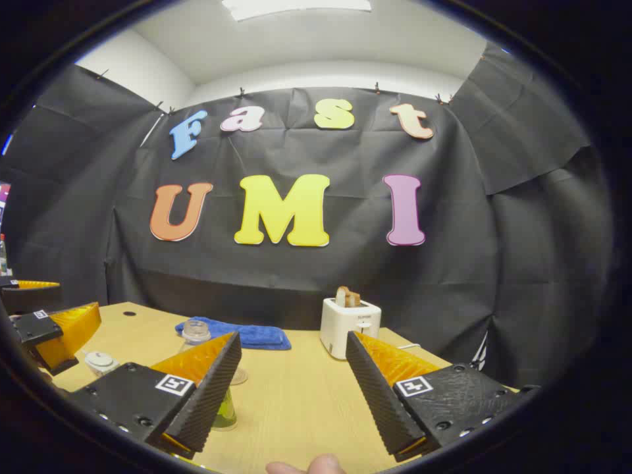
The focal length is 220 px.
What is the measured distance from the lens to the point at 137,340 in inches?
13.89

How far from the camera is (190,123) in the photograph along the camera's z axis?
1.016m

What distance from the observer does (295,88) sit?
1.053 meters

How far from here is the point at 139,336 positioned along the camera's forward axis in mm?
385

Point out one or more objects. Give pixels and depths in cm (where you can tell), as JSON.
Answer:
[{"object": "bottle", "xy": [195, 332]}, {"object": "toaster", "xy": [349, 326], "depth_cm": 46.1}, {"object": "teapot", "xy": [100, 361]}, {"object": "towel", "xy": [243, 334]}]

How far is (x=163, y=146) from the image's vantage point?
951 millimetres

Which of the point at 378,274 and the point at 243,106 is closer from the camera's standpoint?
the point at 378,274

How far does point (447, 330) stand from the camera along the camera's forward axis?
0.618m

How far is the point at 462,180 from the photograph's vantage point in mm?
754

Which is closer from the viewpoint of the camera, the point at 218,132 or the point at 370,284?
the point at 370,284

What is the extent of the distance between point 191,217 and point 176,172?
357 mm

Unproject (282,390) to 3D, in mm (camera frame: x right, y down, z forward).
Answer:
(-57, 337, 303)

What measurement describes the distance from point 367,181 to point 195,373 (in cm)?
84.0

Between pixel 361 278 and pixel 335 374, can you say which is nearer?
pixel 335 374

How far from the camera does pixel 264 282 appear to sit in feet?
2.325

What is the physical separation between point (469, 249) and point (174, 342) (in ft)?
3.458

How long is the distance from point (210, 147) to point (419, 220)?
1.058 m

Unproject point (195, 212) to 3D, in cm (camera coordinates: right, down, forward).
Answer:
(-51.8, -12.5, 80.2)
